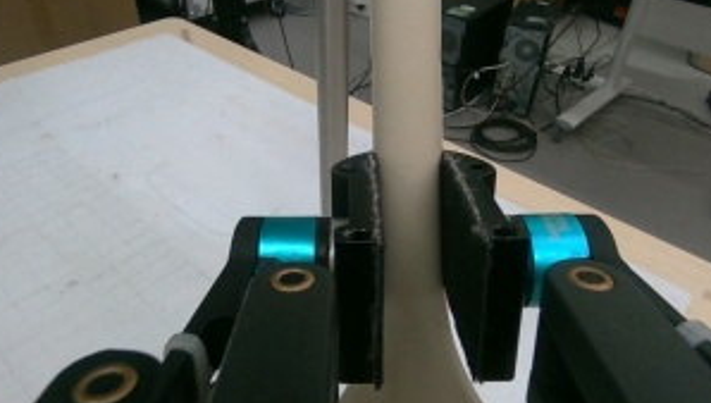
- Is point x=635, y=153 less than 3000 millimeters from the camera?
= yes
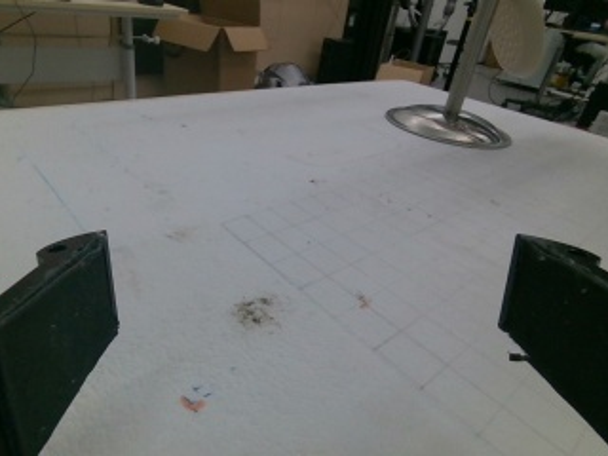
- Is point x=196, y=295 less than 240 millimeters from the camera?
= yes
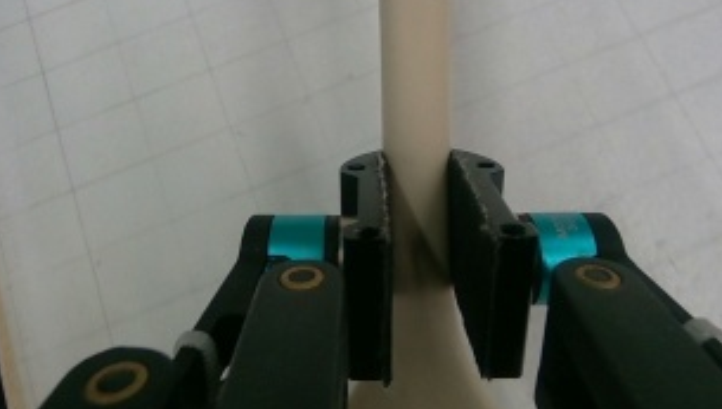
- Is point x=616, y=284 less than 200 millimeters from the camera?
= yes
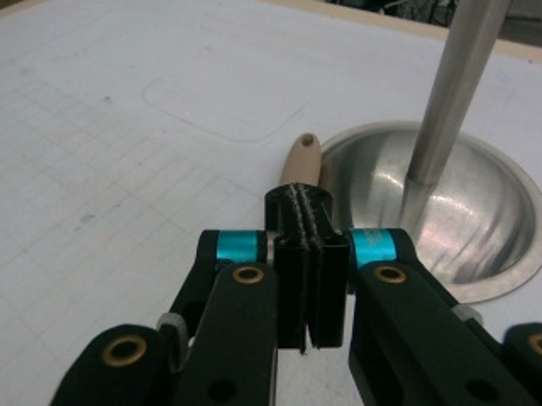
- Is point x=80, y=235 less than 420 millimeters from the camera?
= yes
